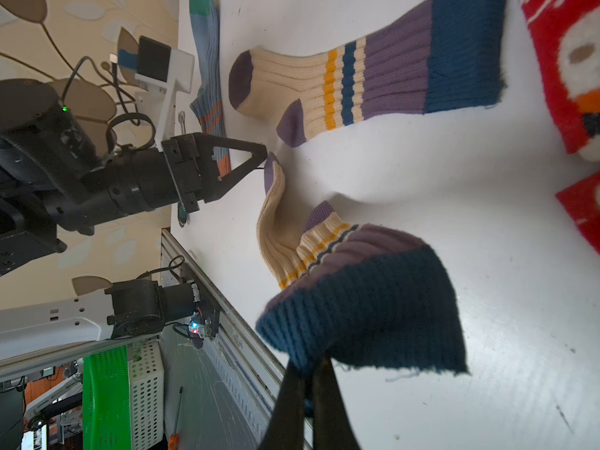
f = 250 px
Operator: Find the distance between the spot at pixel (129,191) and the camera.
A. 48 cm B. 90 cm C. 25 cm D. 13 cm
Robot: C
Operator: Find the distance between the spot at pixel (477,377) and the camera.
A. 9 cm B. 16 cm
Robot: B
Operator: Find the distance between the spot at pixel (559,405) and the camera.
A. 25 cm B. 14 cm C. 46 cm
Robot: B
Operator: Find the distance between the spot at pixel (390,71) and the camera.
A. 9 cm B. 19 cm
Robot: B
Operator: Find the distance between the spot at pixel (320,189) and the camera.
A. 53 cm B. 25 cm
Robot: B
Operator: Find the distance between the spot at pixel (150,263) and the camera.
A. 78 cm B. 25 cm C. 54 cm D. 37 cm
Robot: A
